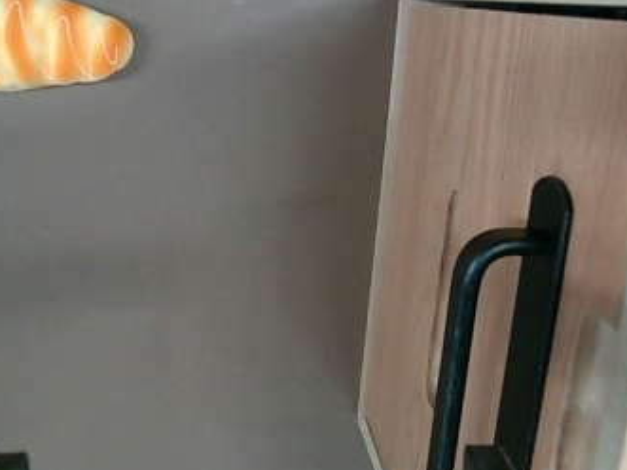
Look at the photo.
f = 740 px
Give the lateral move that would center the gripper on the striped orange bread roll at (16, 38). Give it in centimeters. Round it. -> 16 left
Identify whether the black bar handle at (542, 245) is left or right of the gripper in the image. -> right
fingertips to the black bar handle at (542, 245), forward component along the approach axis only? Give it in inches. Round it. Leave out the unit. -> 4
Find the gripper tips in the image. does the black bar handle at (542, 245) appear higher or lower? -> higher
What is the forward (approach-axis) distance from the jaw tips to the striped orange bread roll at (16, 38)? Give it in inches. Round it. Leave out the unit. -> 12
